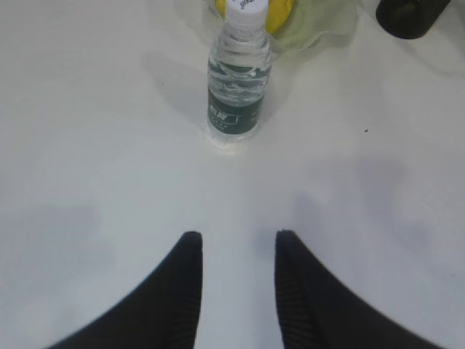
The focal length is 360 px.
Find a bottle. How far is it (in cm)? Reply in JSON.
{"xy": [240, 58], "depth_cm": 29.4}
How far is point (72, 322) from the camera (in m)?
0.323
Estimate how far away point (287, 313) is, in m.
0.100
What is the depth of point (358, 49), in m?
0.486
